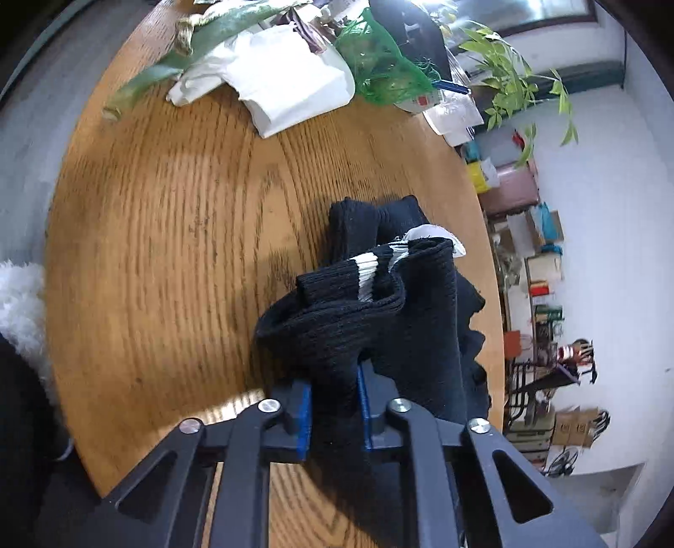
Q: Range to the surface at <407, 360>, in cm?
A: 12.8 centimeters
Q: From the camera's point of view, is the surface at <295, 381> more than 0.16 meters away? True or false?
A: false
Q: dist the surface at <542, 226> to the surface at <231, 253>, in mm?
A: 2234 millimeters
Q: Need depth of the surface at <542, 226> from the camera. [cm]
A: 150.0 centimeters
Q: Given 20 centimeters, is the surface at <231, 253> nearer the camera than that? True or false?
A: true
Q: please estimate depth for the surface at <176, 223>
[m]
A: 0.097 meters
